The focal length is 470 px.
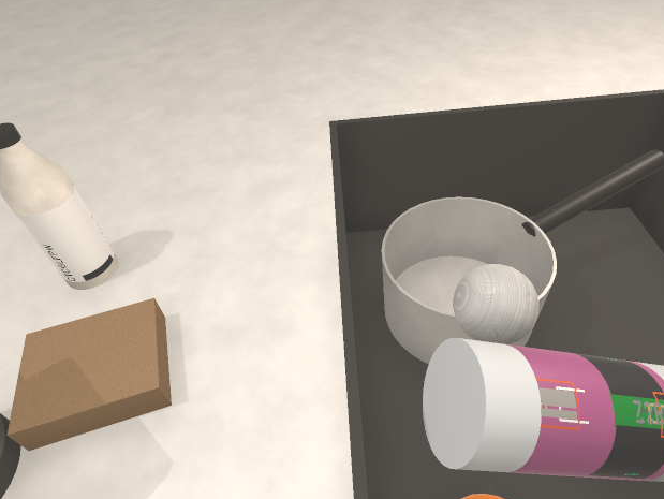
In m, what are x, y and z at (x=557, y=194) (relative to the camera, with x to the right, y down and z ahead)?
(0.294, -0.071, 0.610)

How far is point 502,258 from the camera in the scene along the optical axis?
0.55 m

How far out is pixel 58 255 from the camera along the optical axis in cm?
56.9

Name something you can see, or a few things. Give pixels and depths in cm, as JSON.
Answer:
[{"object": "bottle", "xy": [52, 211], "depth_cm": 52.9}, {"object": "pot", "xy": [470, 241], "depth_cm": 56.7}, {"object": "ball", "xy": [496, 304], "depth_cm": 35.2}, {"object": "box", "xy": [90, 375], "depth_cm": 47.5}]

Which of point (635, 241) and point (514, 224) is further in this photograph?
point (635, 241)

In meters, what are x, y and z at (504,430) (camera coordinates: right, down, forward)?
(0.107, 0.113, 0.290)

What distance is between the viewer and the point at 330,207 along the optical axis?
0.69 metres

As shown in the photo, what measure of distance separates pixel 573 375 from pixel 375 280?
0.29 meters

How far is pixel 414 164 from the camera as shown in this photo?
22.37 inches

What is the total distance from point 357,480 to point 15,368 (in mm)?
467

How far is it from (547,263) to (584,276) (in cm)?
12.0

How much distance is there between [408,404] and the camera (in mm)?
462

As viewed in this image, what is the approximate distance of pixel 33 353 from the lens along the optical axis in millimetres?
501

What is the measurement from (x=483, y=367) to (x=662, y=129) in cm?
43.6

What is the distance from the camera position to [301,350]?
0.52 meters

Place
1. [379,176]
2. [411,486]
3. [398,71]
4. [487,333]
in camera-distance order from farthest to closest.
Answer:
[398,71] > [379,176] > [411,486] > [487,333]

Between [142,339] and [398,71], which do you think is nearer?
[142,339]

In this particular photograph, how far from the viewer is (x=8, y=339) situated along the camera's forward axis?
1.860 feet
